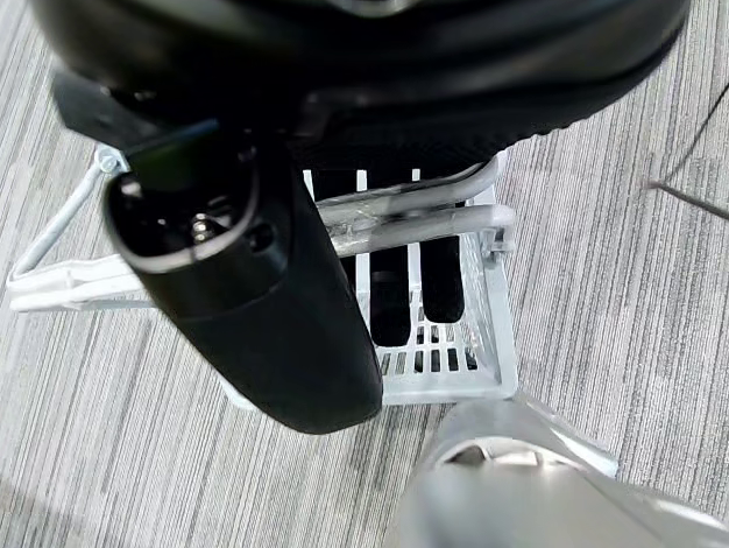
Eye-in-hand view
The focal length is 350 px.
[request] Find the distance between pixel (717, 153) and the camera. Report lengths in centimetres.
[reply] It's about 55.3 cm away.
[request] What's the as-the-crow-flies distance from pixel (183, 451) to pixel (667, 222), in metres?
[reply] It comes to 0.935 m.
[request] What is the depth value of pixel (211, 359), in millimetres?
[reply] Estimated at 58 mm.
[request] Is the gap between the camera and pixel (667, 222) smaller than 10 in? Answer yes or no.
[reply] no
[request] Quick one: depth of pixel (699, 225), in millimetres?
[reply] The depth is 546 mm.
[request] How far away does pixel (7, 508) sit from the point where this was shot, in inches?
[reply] The depth is 29.1 in.
